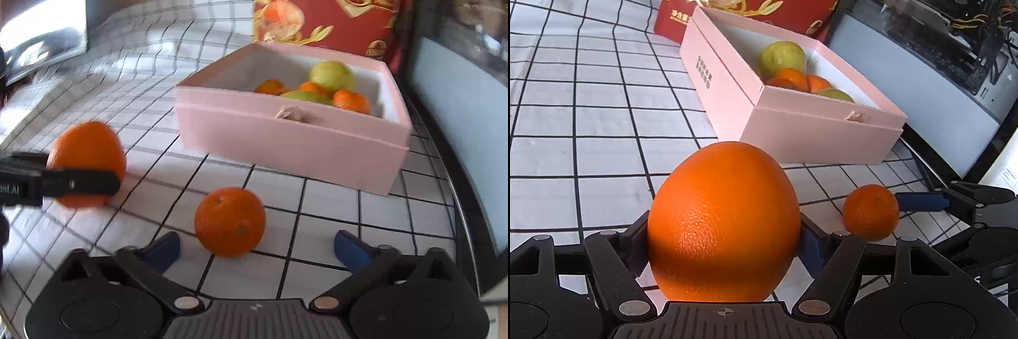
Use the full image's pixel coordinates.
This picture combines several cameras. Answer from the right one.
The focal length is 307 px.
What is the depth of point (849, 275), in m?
0.071
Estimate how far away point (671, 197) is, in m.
0.114
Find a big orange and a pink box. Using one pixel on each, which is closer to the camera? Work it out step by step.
Big orange: at (723, 223), depth ≈ 10.4 cm
Pink box: at (805, 125), depth ≈ 23.7 cm
Comparison: 10.4 < 23.7
Answer: big orange
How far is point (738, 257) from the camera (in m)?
0.103
